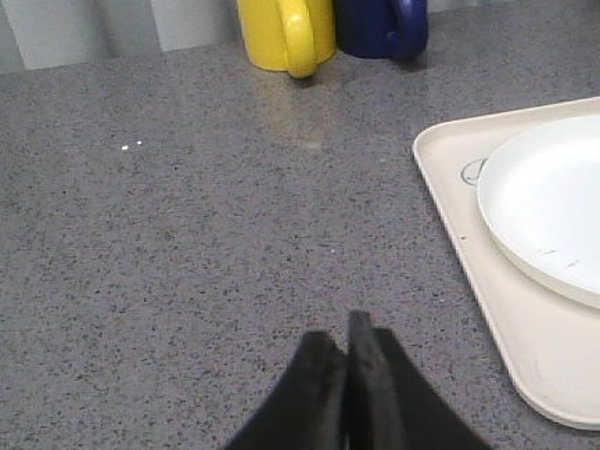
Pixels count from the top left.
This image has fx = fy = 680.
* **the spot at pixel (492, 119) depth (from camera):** 50 centimetres
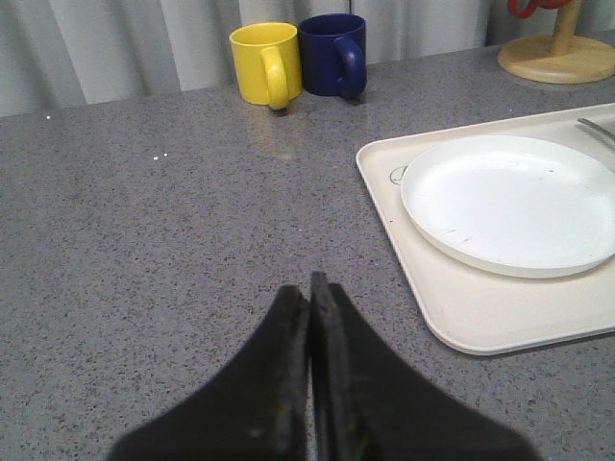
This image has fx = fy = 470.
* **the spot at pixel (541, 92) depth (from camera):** 58 centimetres
